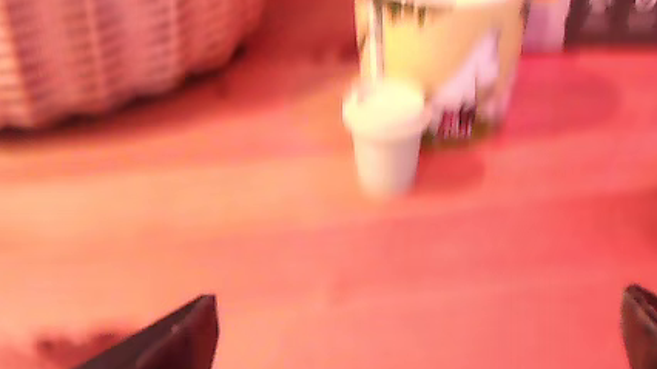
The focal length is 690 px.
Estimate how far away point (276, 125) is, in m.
0.343
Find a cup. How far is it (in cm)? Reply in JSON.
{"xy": [438, 34], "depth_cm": 28.6}
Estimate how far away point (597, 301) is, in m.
0.249
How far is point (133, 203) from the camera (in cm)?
29.3
